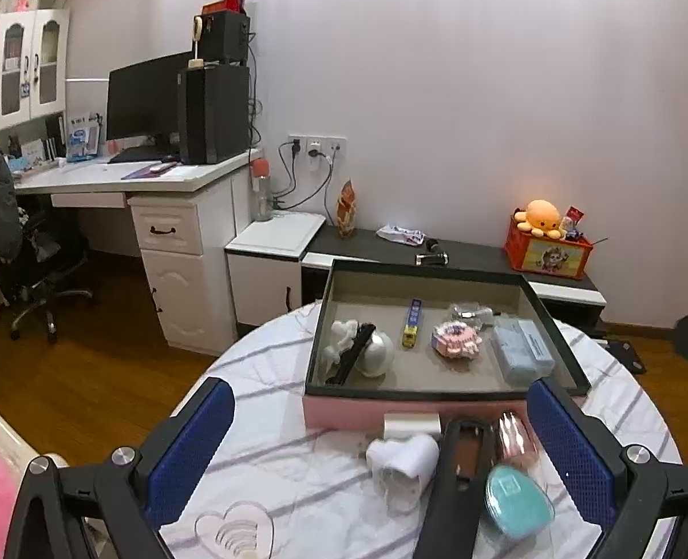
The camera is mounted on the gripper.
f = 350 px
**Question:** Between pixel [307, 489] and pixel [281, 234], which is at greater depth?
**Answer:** pixel [281, 234]

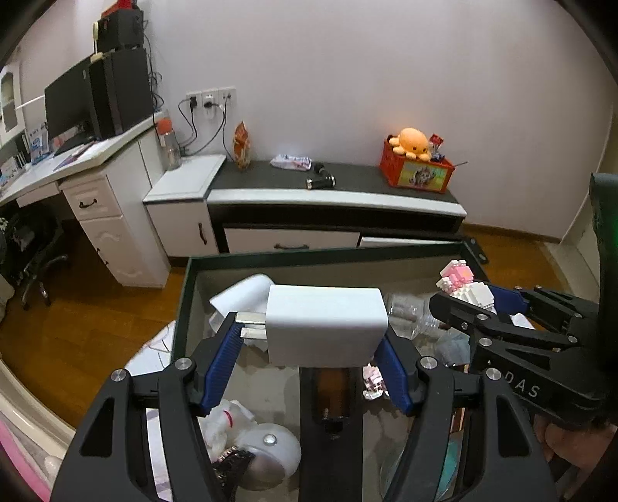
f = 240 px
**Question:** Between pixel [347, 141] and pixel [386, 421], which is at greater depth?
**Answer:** pixel [347, 141]

